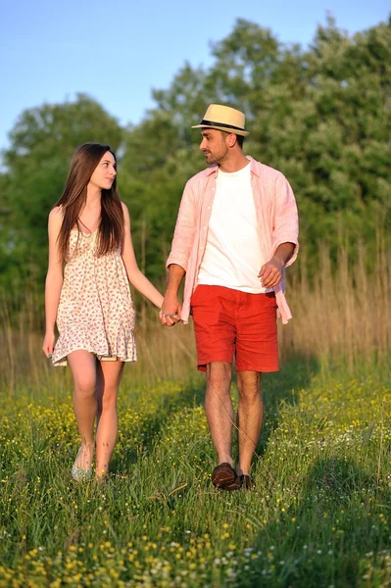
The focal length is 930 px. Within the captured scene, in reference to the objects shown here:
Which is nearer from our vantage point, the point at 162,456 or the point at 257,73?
the point at 162,456

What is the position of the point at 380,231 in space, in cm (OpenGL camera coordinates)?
(243, 82, -1227)

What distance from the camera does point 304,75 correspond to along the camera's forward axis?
3766 centimetres

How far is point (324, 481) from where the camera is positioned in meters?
5.38

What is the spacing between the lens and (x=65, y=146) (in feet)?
206

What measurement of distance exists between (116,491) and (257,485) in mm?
843

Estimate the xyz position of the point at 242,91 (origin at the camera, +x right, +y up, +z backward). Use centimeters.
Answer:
(209, 898, -4144)

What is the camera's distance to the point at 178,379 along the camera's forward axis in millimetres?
10469

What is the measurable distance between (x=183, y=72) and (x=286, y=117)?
1388 cm

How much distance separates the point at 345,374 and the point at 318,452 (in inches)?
165

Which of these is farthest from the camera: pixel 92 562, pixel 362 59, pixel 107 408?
pixel 362 59

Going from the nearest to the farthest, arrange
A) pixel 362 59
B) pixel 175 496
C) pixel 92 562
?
pixel 92 562 → pixel 175 496 → pixel 362 59

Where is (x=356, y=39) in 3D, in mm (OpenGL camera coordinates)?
(5528, 8747, -32125)

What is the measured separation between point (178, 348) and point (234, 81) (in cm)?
3203

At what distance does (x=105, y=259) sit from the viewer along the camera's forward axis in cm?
618

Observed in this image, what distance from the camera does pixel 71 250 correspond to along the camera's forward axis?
612 centimetres

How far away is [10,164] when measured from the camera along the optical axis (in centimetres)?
6266

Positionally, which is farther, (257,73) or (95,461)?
(257,73)

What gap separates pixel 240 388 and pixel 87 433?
1.04 meters

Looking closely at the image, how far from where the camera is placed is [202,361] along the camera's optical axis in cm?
601

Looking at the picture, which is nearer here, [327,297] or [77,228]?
[77,228]

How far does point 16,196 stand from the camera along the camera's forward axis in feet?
82.5

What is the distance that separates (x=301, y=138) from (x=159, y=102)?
596 inches
